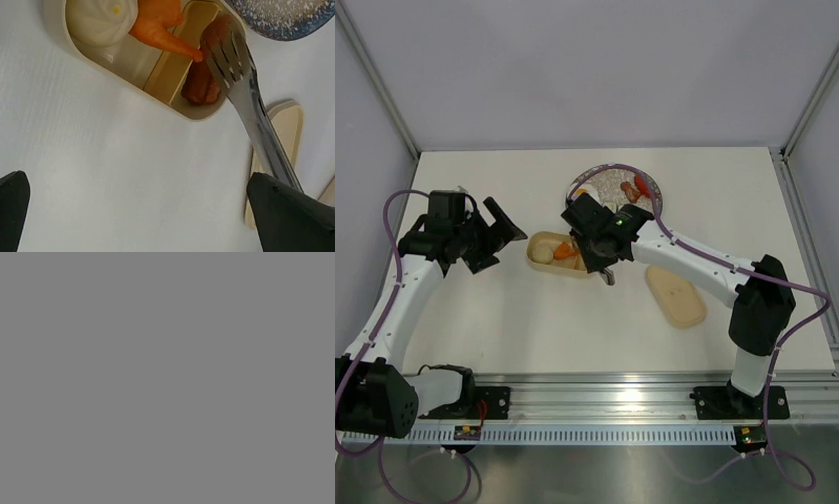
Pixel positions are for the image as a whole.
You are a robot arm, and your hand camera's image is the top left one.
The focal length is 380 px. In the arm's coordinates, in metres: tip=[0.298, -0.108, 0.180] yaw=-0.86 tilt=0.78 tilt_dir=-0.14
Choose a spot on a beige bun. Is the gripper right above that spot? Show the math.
Beige bun: at (100, 3)
Going straight down, the gripper lands at: (4, 85)
Offset right in the picture ≈ 0.059 m
Offset up in the picture ≈ 0.058 m
Picture right, in the arm's axes = (cos(yaw), sin(yaw)) = (cos(-0.86), sin(-0.86)) = (0.652, -0.758)
Picture up, in the arm's axes = (-sin(yaw), cos(yaw)) = (0.758, 0.652)
Move = offset right × picture right + offset up × picture up = 0.059 × (0.652, -0.758) + 0.058 × (0.758, 0.652) = (0.082, -0.007) m
New position = tip + move = (0.298, -0.108) + (0.082, -0.007) = (0.380, -0.115) m
Length of the move = √(0.082² + (-0.007)²) = 0.082 m
Lined up (within 0.02 m)? 0.082 ≥ 0.02, so no
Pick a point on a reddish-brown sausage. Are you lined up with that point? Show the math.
Reddish-brown sausage: at (204, 80)
Going straight down, the gripper lands at: (4, 85)
Offset right in the picture ≈ 0.176 m
Offset up in the picture ≈ -0.014 m
Picture right, in the arm's axes = (cos(yaw), sin(yaw)) = (cos(-0.86), sin(-0.86)) = (0.652, -0.758)
Picture up, in the arm's axes = (-sin(yaw), cos(yaw)) = (0.758, 0.652)
Move = offset right × picture right + offset up × picture up = 0.176 × (0.652, -0.758) + (-0.014) × (0.758, 0.652) = (0.104, -0.143) m
New position = tip + move = (0.298, -0.108) + (0.104, -0.143) = (0.402, -0.251) m
Length of the move = √(0.104² + (-0.143)²) = 0.177 m
Lined up (within 0.02 m)? 0.177 ≥ 0.02, so no
